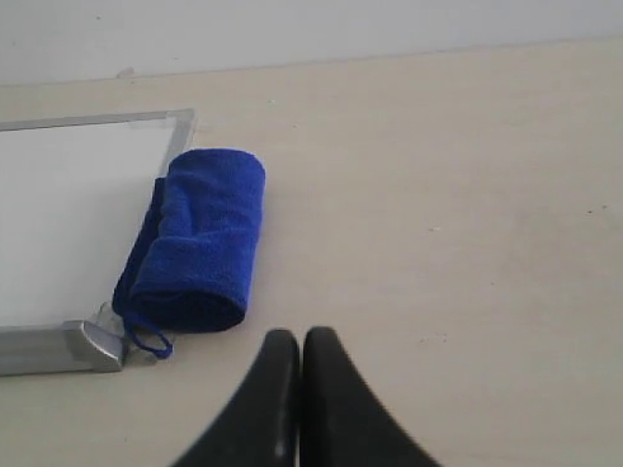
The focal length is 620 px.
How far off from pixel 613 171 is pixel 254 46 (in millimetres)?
376

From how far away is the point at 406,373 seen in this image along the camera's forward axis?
336mm

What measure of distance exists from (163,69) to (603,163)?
45.1 cm

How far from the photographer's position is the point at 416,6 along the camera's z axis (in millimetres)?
627

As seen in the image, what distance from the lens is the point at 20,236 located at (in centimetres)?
46.0

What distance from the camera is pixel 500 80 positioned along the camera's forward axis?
1.953ft

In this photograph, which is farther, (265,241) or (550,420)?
(265,241)

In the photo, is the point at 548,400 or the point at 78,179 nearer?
the point at 548,400

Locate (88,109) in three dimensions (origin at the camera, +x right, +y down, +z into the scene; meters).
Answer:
(-0.225, -0.125, 0.627)

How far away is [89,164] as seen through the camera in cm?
53.6

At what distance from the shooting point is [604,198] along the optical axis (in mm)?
438

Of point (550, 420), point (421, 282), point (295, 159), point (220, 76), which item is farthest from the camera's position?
point (220, 76)

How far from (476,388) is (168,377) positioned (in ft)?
0.541

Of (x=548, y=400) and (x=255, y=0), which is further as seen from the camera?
(x=255, y=0)

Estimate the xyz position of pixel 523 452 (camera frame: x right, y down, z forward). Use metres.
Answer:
(0.097, 0.100, 0.295)

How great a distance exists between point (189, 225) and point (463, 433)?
8.03 inches

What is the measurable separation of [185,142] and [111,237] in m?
0.137

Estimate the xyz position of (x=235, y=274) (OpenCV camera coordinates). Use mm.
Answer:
(-45, 24, 368)

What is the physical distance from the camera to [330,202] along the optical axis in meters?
0.463

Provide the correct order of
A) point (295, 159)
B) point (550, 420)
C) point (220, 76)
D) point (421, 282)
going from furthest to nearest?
point (220, 76) > point (295, 159) > point (421, 282) > point (550, 420)

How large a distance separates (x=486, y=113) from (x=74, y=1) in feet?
1.384

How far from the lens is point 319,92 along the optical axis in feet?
2.015

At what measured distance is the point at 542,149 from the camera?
49.5 centimetres
